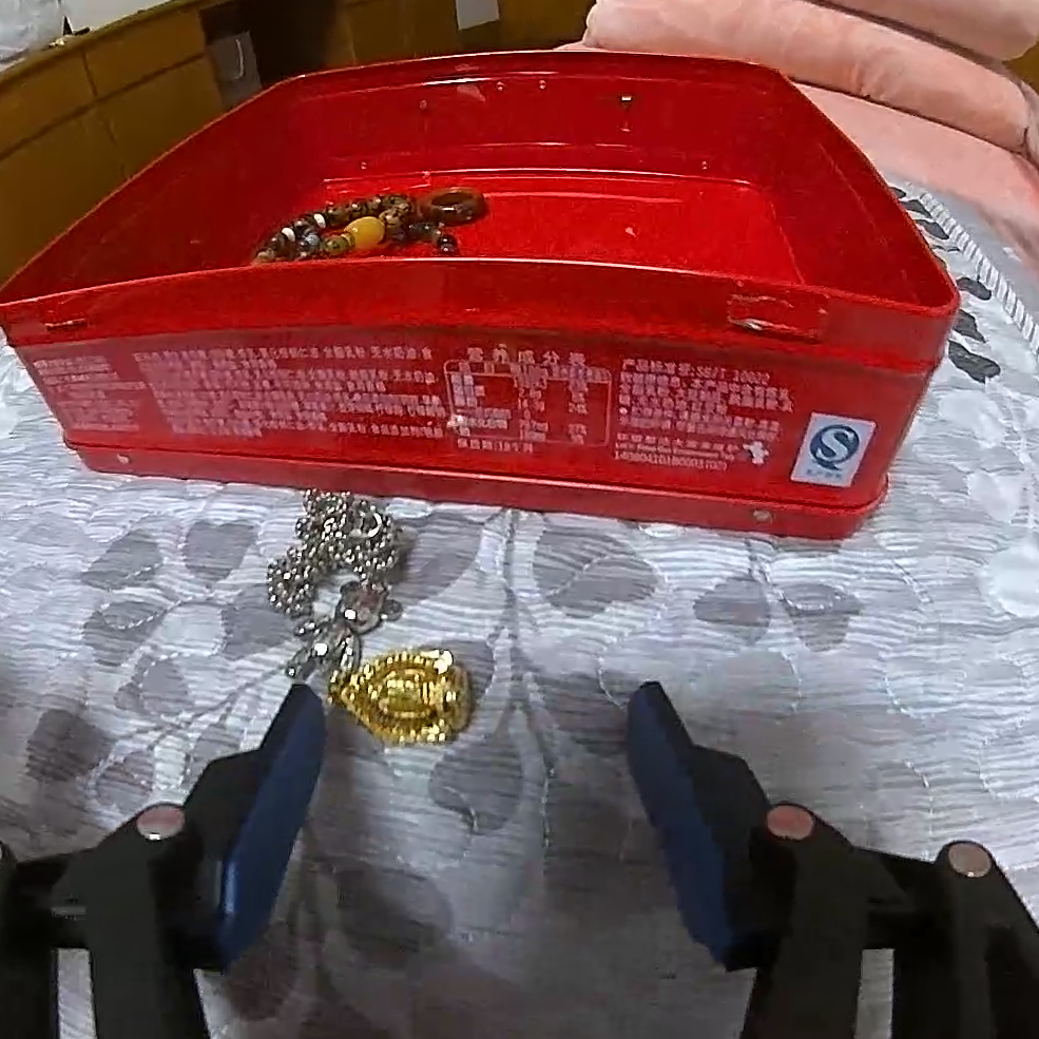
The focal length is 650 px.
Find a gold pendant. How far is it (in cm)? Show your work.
Pixel: (406, 697)
Opposite edges: (400, 651), (400, 743)
Size in pixels = 743 - 651 = 92 px
Physical size: about 1.9 cm
Distance from the camera = focal length * physical size / size in pixels = 650 * 1.9 / 92 = 13.4 cm
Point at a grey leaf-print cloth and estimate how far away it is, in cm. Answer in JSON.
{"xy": [476, 1012], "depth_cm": 9.1}
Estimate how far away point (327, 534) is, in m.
0.147
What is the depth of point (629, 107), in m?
0.252
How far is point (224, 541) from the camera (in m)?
0.162
